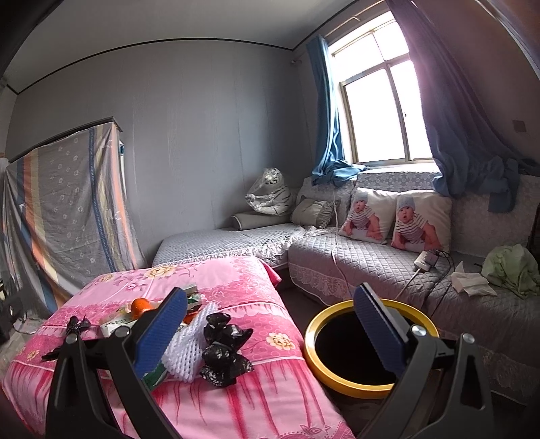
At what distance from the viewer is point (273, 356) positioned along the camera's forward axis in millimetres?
282

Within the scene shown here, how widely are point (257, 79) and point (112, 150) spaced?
6.382 feet

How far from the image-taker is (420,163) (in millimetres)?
1397

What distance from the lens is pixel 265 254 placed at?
1.397 metres

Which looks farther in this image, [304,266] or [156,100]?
[156,100]

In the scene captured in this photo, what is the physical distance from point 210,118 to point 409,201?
2.107 metres

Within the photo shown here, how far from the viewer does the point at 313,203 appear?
6.449ft

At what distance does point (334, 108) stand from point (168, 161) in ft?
6.031

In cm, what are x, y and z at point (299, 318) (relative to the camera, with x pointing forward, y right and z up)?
(120.3, 18.1, -55.0)

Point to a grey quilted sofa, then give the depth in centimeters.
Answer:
(354, 256), 98.6 centimeters

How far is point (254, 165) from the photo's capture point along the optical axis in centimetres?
232.9

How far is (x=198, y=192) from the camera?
210.3 cm

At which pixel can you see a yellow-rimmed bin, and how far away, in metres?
(341, 381), 0.231 metres

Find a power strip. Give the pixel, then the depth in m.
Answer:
(427, 260), 0.720 m

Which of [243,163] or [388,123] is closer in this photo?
[388,123]

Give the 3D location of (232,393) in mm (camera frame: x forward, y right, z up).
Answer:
(207, -50, -215)

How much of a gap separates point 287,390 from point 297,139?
8.877ft

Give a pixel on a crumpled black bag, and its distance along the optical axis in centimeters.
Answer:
(222, 351), 26.5 centimeters

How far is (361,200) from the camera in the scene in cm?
138.9

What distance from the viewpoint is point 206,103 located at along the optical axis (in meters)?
1.973

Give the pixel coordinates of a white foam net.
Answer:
(189, 351)

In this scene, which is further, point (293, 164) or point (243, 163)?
point (293, 164)
